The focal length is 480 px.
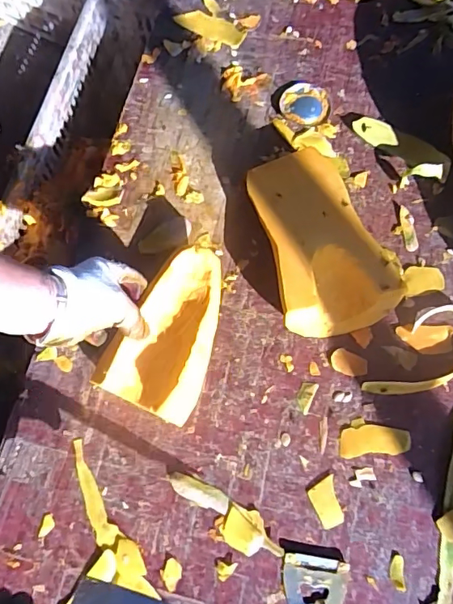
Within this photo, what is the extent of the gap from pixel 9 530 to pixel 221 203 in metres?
0.413

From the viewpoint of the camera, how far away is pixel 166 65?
66.4 centimetres

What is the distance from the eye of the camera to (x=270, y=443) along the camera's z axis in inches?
19.26

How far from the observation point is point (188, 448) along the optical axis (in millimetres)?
490

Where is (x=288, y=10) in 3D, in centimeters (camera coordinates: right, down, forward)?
(8.8, -41.6, 68.9)

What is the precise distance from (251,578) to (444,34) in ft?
2.322

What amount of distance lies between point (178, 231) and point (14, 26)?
3.378ft

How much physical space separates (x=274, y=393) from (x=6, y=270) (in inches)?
11.15

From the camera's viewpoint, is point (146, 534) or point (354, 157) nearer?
point (146, 534)

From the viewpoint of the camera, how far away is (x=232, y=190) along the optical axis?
585 mm

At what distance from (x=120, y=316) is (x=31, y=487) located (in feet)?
0.647

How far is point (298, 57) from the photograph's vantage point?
25.79 inches

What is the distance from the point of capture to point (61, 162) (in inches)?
30.29

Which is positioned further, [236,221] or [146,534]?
[236,221]

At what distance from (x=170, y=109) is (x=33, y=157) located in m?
0.222

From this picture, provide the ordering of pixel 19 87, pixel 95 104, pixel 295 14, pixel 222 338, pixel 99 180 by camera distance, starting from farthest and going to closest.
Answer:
pixel 19 87, pixel 95 104, pixel 295 14, pixel 99 180, pixel 222 338

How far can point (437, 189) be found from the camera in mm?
576

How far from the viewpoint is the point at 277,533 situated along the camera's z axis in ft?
1.511

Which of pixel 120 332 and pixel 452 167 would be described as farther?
pixel 452 167

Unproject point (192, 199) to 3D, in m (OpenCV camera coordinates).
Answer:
(-0.040, -0.123, 0.580)

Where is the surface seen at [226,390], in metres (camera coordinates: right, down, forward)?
(0.000, 0.093, 0.507)

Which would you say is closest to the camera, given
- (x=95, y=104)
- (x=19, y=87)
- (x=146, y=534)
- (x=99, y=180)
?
(x=146, y=534)

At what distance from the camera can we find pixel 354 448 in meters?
0.483
